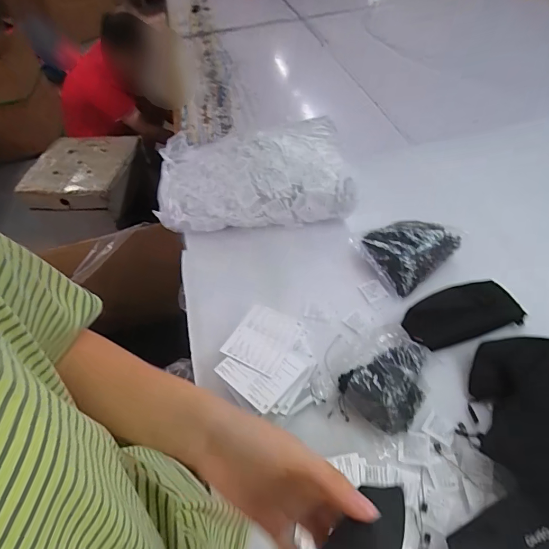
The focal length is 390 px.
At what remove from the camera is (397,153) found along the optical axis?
1106mm

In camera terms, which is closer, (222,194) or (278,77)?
(222,194)

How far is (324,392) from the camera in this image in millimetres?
560

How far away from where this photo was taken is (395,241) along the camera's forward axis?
0.70m

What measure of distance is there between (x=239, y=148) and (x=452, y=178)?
25.78 inches

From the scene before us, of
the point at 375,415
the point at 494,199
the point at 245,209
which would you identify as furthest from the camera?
the point at 494,199

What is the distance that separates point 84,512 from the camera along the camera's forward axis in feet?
0.69

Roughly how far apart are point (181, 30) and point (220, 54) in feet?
1.04

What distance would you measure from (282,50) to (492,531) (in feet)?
6.36

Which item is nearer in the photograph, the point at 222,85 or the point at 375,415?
the point at 375,415

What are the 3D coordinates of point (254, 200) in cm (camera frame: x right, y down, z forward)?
(-3.9, -14.7, 77.6)

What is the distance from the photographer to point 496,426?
0.49 m

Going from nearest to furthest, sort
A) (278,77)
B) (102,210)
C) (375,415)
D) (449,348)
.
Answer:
(375,415) < (449,348) < (102,210) < (278,77)

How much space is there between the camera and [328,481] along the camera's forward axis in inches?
9.03

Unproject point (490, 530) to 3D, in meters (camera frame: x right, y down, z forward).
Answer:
(0.242, 0.288, 0.438)

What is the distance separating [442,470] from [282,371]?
0.776ft

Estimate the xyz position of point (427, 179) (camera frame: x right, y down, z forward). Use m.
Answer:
(0.450, -0.279, 1.147)

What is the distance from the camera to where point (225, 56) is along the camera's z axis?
163.8 centimetres

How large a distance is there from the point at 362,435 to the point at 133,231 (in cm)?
84.0

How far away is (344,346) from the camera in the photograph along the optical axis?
633mm

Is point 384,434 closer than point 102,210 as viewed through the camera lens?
Yes

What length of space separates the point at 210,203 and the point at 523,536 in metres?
0.70

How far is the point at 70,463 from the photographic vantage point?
212mm
